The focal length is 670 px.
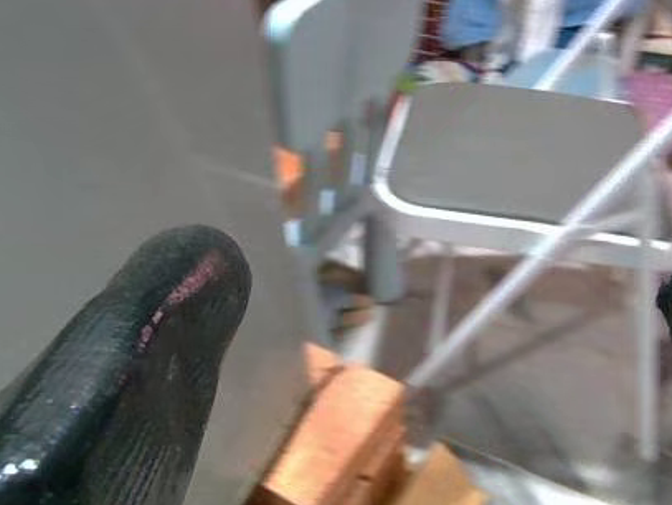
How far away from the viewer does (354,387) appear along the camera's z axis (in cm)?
86.2

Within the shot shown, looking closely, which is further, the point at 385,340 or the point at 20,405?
the point at 385,340

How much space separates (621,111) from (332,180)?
449 mm

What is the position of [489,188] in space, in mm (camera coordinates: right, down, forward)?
(191, -79, 820)

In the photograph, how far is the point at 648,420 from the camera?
90.0 cm

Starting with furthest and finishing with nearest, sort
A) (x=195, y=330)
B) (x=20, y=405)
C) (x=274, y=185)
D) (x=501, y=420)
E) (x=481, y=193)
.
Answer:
1. (x=501, y=420)
2. (x=481, y=193)
3. (x=274, y=185)
4. (x=195, y=330)
5. (x=20, y=405)

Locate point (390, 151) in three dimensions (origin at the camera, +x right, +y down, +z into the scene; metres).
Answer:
(0.073, -0.136, 0.891)

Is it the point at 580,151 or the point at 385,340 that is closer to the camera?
the point at 580,151

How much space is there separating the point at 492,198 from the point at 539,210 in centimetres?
5.7

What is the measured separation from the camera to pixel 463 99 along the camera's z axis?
100.1cm

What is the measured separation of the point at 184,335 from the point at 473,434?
997mm

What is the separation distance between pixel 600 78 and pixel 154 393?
1095 millimetres

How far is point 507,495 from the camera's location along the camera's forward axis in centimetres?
93.2

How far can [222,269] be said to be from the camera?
0.306 feet

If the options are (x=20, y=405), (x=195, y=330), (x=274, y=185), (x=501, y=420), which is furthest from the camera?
(x=501, y=420)

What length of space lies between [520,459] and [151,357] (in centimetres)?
99.4

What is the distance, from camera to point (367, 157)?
1019 mm

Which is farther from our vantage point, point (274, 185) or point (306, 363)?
point (306, 363)

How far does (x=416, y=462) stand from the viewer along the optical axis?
959mm

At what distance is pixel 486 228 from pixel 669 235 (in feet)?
0.718

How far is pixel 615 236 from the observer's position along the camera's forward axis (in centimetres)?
75.5

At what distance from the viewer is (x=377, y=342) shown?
1163 millimetres

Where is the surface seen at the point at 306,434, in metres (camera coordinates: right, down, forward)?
(-0.035, 0.219, 0.815)
